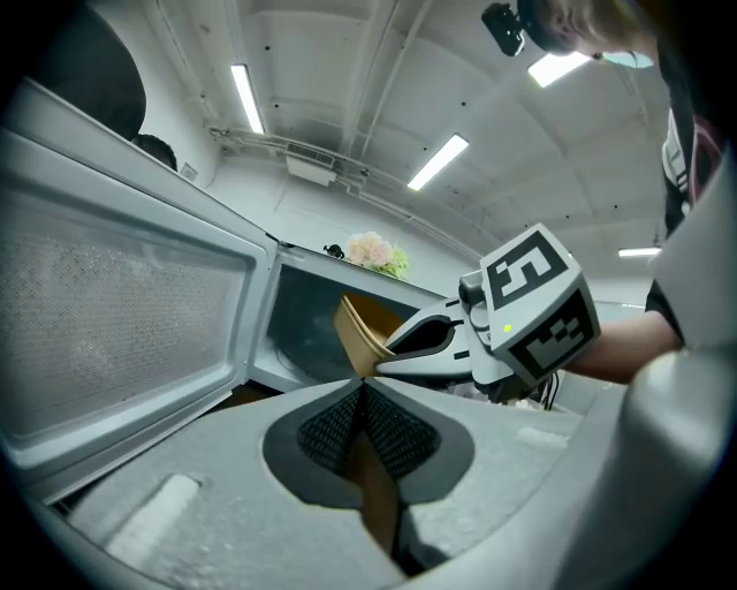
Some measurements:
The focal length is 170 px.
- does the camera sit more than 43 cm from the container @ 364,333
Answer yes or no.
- No
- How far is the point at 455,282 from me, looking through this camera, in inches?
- 160.4 in
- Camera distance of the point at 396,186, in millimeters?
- 3115 mm
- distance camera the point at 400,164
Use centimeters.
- 292.8 cm
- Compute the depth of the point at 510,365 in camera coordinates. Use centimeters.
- 8.4 cm
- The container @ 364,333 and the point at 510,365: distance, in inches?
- 6.0 in
